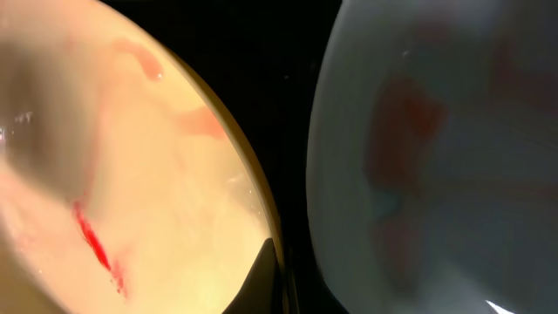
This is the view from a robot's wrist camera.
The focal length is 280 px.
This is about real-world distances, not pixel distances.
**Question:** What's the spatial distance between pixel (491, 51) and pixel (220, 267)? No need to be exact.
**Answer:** 11 cm

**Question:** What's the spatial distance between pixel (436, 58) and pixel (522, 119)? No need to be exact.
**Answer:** 3 cm

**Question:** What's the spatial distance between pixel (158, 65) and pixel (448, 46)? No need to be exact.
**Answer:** 9 cm

